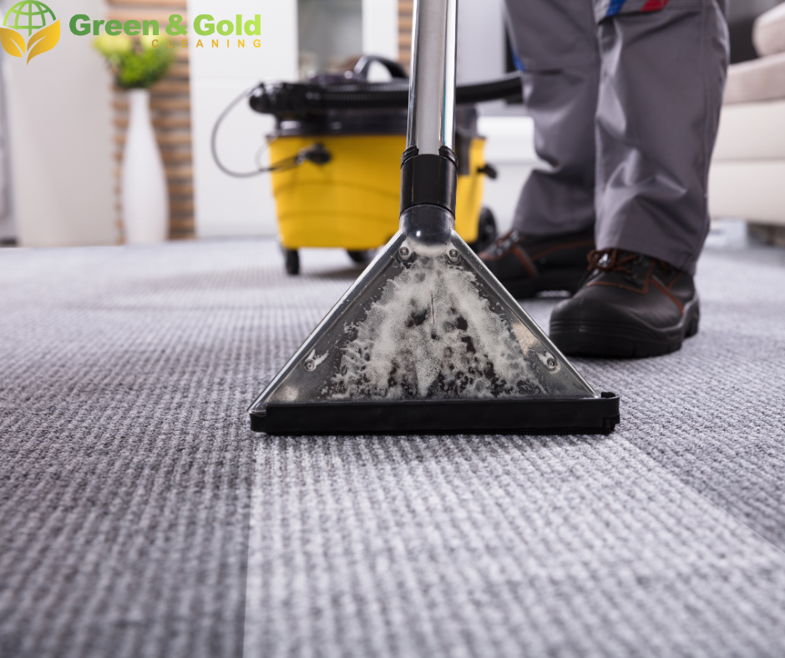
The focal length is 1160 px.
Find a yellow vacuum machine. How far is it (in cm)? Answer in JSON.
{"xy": [362, 159], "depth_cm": 224.7}
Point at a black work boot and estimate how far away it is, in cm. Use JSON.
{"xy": [627, 309], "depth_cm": 132.8}
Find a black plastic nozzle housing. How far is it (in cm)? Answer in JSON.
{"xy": [428, 179], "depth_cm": 103.4}
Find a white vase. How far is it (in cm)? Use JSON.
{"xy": [143, 176], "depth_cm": 402.9}
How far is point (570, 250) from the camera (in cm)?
175.9
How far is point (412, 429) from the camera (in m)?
1.033
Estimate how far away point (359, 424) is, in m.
1.031
